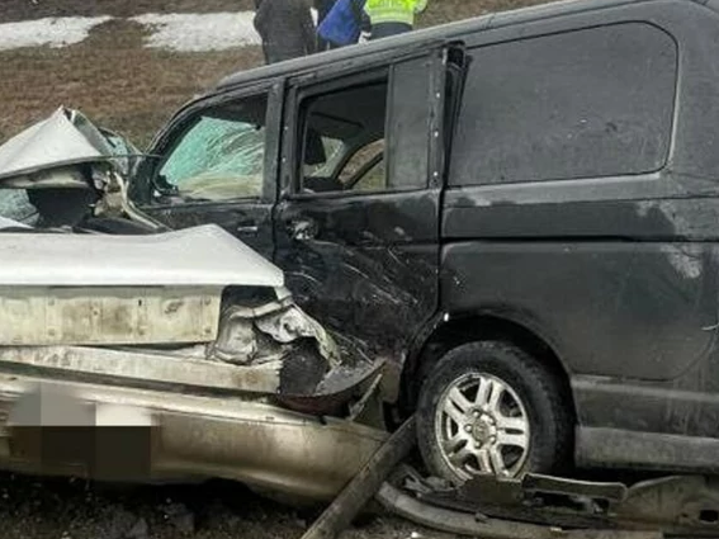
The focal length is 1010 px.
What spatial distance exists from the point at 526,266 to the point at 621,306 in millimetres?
346

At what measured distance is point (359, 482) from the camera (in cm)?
336

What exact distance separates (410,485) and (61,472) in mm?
1219

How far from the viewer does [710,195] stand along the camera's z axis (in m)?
3.04

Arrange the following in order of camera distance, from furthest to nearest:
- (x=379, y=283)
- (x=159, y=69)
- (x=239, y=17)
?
1. (x=239, y=17)
2. (x=159, y=69)
3. (x=379, y=283)

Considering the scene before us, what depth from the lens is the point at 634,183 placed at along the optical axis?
3161mm

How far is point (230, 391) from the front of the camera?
3.31 m

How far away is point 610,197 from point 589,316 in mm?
377

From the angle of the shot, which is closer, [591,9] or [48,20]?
[591,9]

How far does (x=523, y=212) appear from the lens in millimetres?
3375

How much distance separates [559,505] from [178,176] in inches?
96.5

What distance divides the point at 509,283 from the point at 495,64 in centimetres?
79

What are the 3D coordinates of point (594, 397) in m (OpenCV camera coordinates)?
(0.75, 0.41, 3.23)

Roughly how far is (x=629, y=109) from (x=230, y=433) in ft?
5.33

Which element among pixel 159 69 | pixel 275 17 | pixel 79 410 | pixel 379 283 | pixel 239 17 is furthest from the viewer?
pixel 239 17

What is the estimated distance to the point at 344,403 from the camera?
3.42 metres

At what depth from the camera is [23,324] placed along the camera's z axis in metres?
3.29

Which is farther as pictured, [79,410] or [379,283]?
[379,283]

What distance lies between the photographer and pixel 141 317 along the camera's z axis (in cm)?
331

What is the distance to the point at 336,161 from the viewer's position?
4.24 metres

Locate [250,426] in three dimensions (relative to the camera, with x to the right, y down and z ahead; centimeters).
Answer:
(-36, 51, 325)

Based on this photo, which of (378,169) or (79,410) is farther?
(378,169)

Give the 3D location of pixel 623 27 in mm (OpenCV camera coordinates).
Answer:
(834, -763, 3310)
